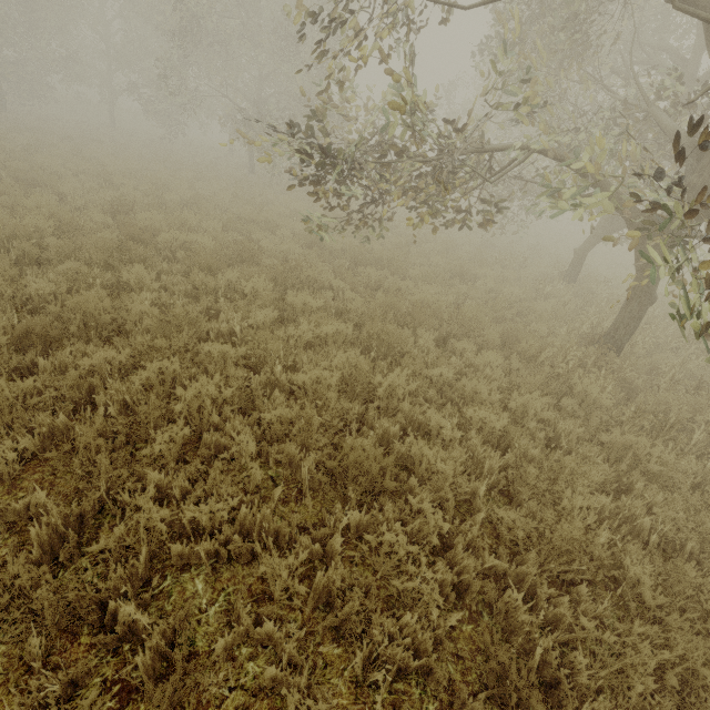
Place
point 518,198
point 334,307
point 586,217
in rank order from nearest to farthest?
point 334,307 < point 518,198 < point 586,217

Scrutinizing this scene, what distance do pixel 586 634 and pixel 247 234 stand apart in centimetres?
1006

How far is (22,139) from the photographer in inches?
571

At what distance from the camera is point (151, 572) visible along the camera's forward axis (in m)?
2.61

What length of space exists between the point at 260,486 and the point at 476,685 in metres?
2.29

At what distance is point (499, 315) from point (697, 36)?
8.42 m

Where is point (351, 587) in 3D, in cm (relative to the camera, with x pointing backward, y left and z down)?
(-269, 3, 176)

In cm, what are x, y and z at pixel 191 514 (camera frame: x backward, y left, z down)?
(-272, 125, 122)

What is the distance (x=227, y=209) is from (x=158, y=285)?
25.8 feet

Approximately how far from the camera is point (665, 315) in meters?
9.82

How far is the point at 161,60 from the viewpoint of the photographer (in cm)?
1448

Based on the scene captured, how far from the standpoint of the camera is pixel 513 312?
8.05 m

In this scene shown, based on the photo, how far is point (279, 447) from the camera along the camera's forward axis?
12.1 ft

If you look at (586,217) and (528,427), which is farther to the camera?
(586,217)

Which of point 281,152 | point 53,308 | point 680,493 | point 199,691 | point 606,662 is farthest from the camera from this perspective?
point 281,152

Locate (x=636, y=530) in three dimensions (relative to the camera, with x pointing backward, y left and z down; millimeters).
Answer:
(-3684, -2918, 1825)

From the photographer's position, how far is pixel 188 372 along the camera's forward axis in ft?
14.3

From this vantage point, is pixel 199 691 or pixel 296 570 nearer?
pixel 199 691

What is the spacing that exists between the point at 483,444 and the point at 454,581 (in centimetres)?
196

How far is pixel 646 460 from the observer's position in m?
4.44

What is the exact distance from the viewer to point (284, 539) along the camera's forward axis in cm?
296

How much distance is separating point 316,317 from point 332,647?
4161mm

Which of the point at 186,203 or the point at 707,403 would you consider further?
the point at 186,203
